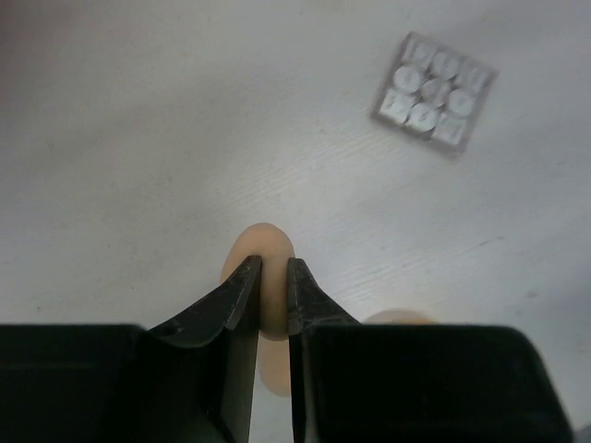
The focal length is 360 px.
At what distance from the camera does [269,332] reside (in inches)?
5.26

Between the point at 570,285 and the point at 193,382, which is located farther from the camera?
the point at 570,285

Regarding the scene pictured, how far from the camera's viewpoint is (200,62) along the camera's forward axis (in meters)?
0.27

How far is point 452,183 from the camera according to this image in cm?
27.4

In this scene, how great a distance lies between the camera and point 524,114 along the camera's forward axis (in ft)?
0.91

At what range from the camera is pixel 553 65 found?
27.9 cm

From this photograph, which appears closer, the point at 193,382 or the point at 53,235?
the point at 193,382

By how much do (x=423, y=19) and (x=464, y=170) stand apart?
0.12m

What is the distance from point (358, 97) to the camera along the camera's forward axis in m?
0.27

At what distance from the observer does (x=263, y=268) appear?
0.470 feet

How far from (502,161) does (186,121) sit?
24.3 cm

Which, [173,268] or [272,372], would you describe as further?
[173,268]

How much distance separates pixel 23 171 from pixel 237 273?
235mm

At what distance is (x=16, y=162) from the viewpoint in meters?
0.26

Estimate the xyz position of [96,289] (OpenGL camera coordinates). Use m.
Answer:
(-0.141, -0.047, -0.264)

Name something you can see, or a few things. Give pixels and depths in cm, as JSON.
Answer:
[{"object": "tan sponge", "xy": [262, 247], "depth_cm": 16.0}]

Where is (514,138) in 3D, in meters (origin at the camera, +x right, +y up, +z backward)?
(0.174, 0.066, -0.277)
